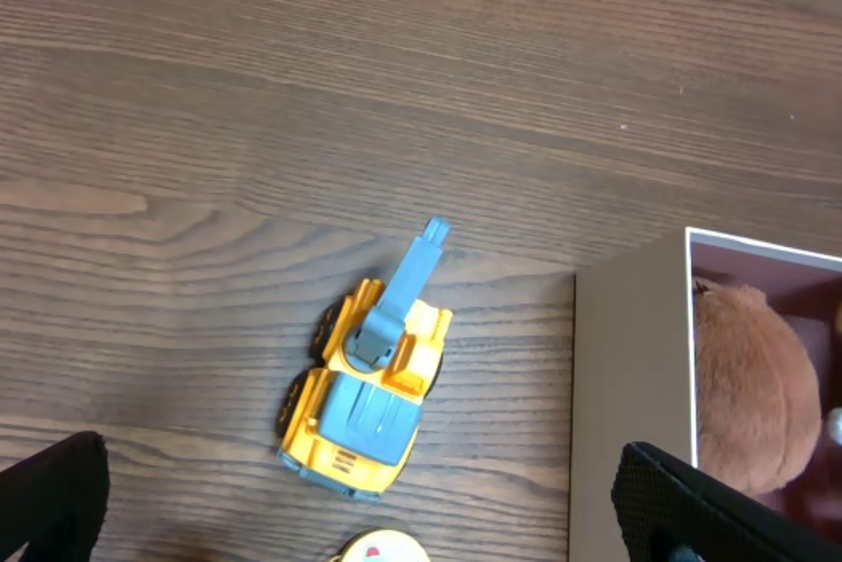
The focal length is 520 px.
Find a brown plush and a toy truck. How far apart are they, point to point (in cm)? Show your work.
Brown plush: at (759, 415), depth ~ 24.3 cm
Toy truck: at (353, 403), depth ~ 21.6 cm
Offset across the image ~ 19.1 cm
Depth offset = 24.3 - 21.6 = 2.7 cm
Total distance = sqrt(offset across the image**2 + depth offset**2) = sqrt(19.1**2 + 2.7**2) = 19.3 cm
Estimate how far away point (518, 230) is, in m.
0.326
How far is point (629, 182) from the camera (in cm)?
35.0
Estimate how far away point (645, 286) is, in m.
0.260
